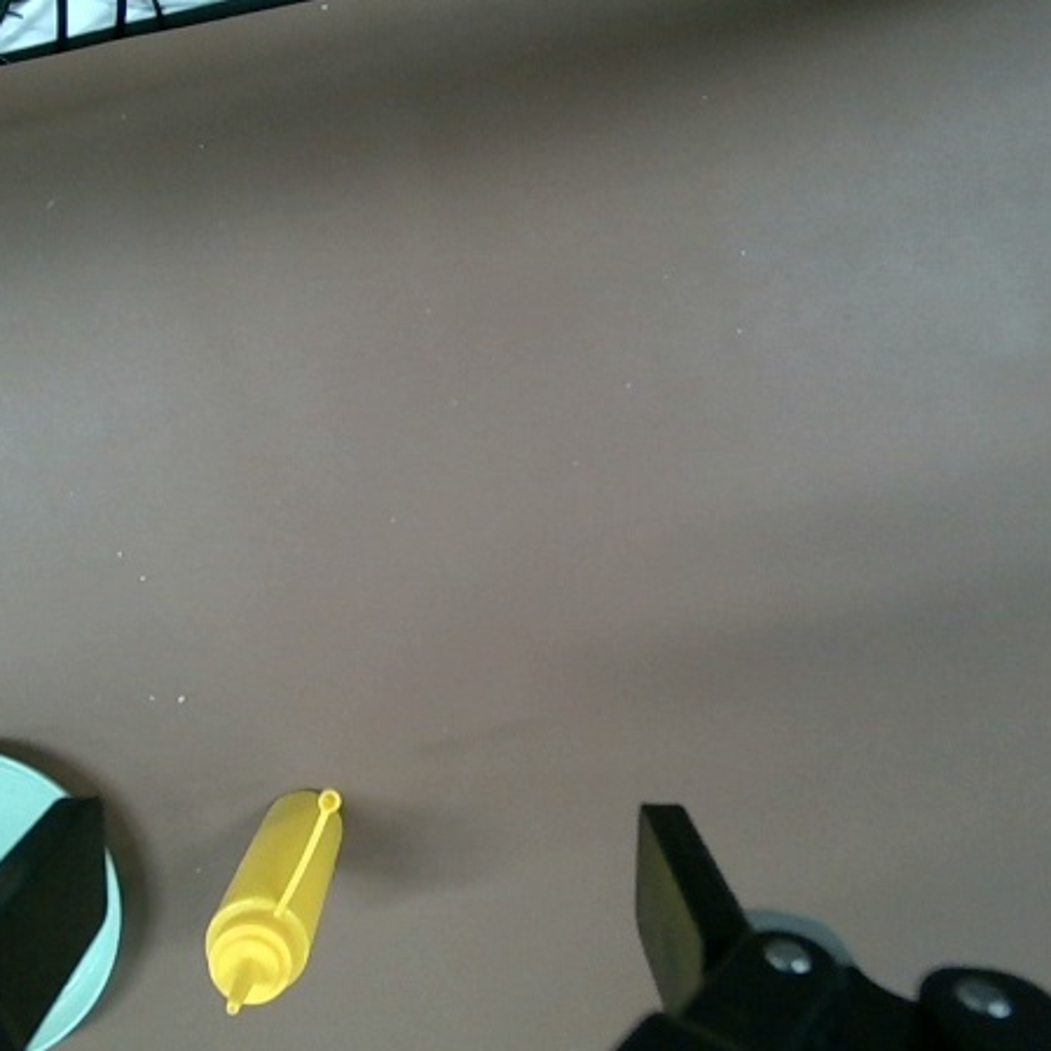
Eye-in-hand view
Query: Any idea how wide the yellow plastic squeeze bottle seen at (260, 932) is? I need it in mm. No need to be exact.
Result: 44 millimeters
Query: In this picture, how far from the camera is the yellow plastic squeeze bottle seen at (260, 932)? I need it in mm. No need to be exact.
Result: 403 millimeters
